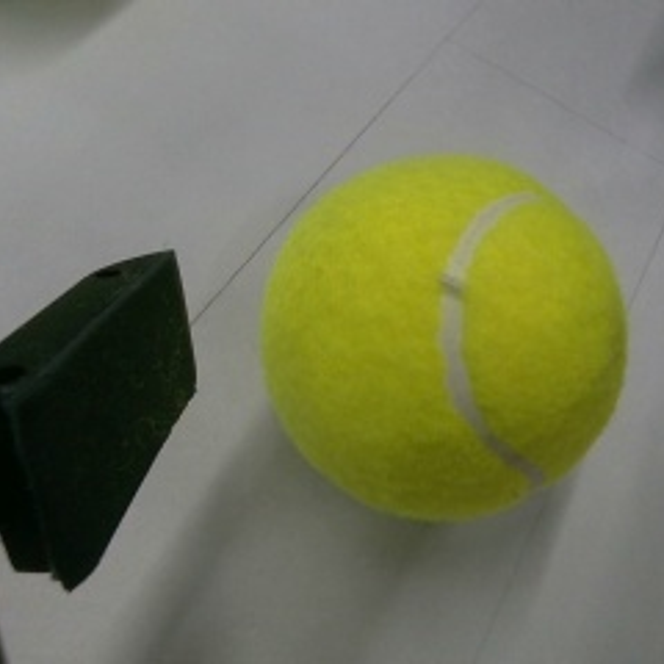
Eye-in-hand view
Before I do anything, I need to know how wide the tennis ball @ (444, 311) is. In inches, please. About 2.3 inches, judging by the image.
